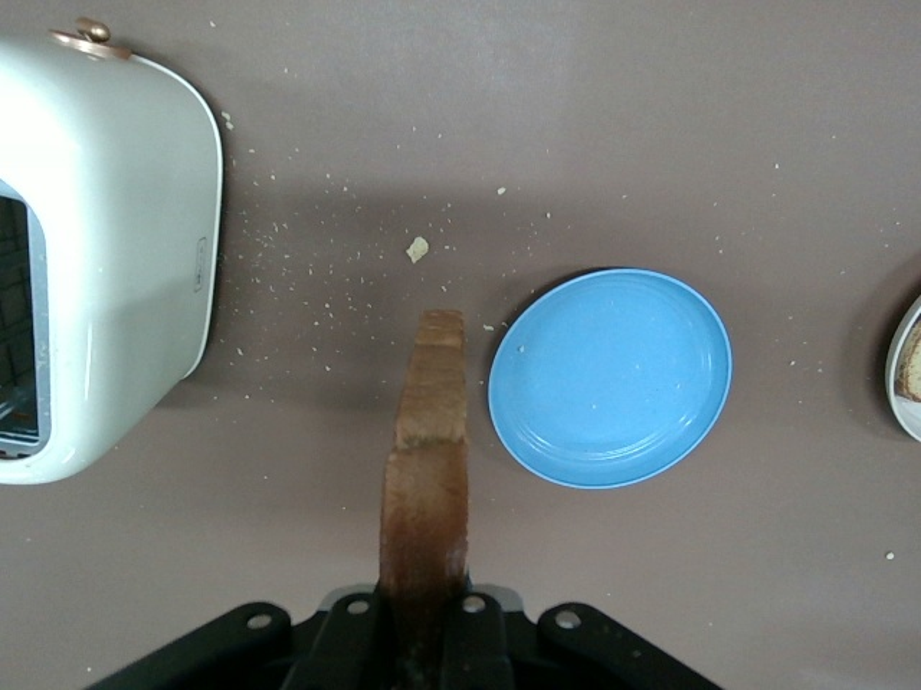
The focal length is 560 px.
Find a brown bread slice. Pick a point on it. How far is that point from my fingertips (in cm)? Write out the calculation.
Where the fingertips would meet: at (430, 562), depth ≈ 16.4 cm
Brown bread slice: at (428, 460), depth ≈ 11.8 cm
Ahead = object depth − fingertip depth = 11.8 − 16.4 = -4.6 cm
Right of the fingertips ≈ 0.2 cm
Down from the fingertips ≈ -3.9 cm
Straight-line distance = √(ahead² + right² + down²) = √((-4.6)² + 0.2² + (-3.9)²) = 6.0 cm
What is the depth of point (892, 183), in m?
0.417
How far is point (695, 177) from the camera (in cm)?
40.9
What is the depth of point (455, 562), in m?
0.118
